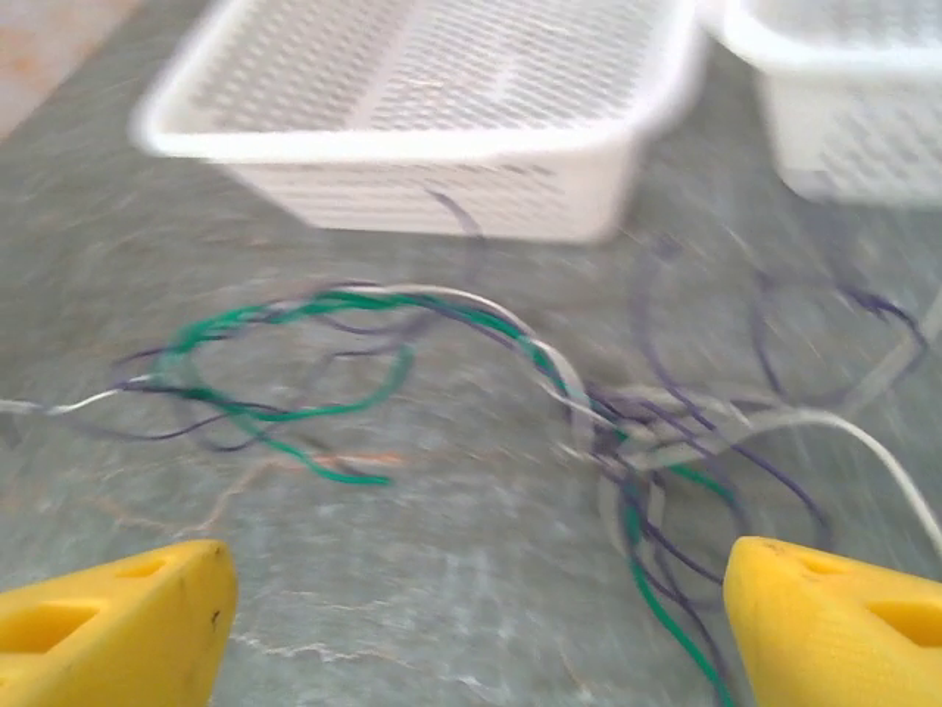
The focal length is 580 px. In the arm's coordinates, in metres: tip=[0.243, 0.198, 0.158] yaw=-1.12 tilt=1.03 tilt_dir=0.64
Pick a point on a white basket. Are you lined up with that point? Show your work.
White basket: pixel (521, 109)
Spot straight below the gripper: (594, 640)
Error right in the image ~ -0.013 m
Error up in the image ~ 0.297 m
Image right, in the arm's axes = (cos(yaw), sin(yaw)) = (cos(-1.12), sin(-1.12)) = (0.436, -0.900)
Image up, in the arm's axes = (-sin(yaw), cos(yaw)) = (0.900, 0.436)
Move = error right * image right + error up * image up = -0.013 * (0.436, -0.900) + 0.297 * (0.900, 0.436) = (0.262, 0.141) m
Goal = tip + move = (0.243, 0.198) + (0.262, 0.141) = (0.505, 0.339) m
Distance to move = sqrt(0.262**2 + 0.141**2) = 0.298 m
Lined up (within 0.02 m)? 0.298 >= 0.02, so no
